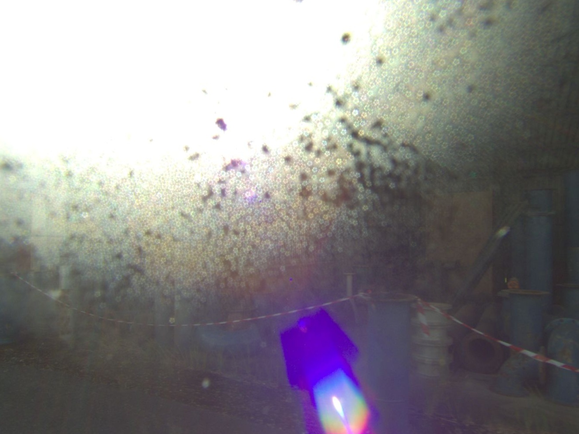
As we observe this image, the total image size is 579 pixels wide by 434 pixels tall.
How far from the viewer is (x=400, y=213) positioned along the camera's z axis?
725 inches

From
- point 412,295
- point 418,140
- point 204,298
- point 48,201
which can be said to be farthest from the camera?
point 418,140

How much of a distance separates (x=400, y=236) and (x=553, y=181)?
5.77m

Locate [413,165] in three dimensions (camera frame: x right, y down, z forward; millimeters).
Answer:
(4653, -1852, 16319)

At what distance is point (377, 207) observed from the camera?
62.0 feet

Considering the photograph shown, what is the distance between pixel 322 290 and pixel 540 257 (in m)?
3.65

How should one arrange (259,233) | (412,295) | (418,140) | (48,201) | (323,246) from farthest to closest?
(323,246) → (259,233) → (418,140) → (412,295) → (48,201)

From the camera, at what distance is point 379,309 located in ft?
29.4

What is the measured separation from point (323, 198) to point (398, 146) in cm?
623

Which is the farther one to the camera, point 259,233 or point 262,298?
point 259,233

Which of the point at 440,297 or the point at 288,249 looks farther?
the point at 288,249

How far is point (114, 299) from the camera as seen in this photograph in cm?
725

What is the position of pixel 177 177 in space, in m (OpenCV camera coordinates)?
(-5.37, -1.83, 20.34)

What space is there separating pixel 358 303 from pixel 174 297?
12.8 ft

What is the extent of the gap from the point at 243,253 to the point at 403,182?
9.17m

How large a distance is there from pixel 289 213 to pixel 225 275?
1434 cm

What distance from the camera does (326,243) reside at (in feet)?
65.5

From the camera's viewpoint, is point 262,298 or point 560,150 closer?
point 262,298

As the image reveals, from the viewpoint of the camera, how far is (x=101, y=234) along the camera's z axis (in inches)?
411

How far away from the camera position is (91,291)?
296 inches

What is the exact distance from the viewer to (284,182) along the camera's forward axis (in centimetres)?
2002

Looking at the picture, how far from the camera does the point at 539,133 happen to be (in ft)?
41.7

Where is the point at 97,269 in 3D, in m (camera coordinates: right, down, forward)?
(-3.45, 0.90, 7.48)
